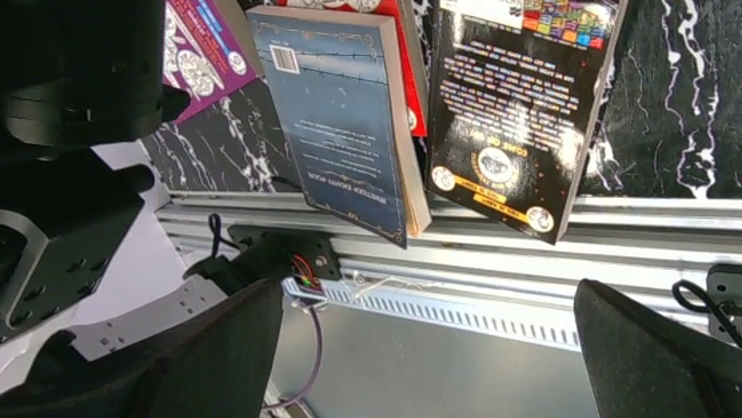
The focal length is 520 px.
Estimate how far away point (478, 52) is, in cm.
37.1
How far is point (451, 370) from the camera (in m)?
0.644
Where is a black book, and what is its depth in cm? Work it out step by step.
Pixel: (521, 95)
Edges: (431, 76), (597, 116)
Apparent span = sqrt((597 - 431)^2 + (116 - 76)^2) = 171 px
Physical span ≈ 12.9 cm
Distance = focal length * physical span / apparent span = 520 * 12.9 / 171 = 39.2 cm
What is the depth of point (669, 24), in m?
0.314
